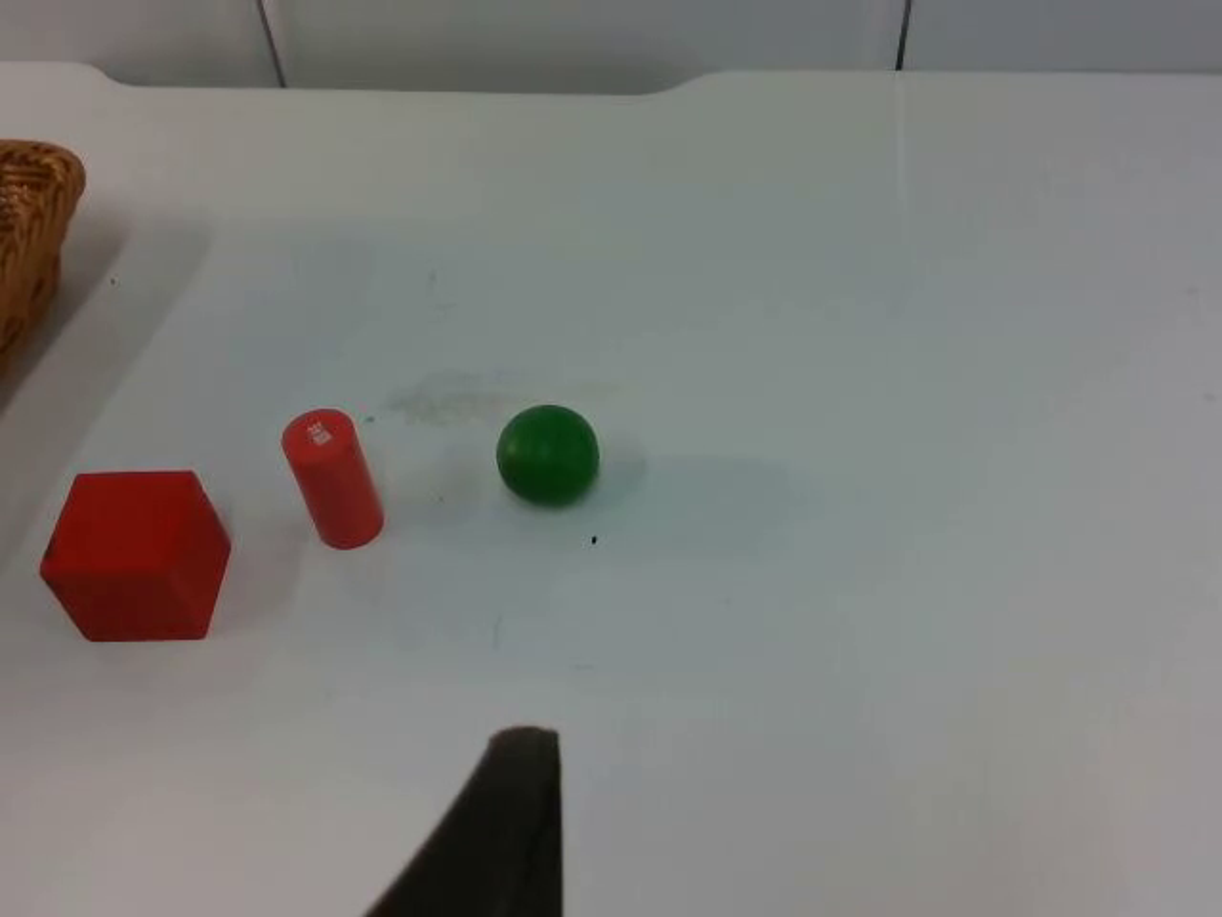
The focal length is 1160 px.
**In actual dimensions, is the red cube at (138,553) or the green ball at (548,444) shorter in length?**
the green ball

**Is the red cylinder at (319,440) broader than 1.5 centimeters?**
yes

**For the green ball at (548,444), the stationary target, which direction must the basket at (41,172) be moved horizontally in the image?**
right

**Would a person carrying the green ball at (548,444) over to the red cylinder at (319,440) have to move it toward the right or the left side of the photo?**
left

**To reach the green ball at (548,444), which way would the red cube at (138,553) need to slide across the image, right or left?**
right

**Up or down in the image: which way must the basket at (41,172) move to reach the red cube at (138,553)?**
down

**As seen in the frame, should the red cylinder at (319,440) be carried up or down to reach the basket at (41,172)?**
up

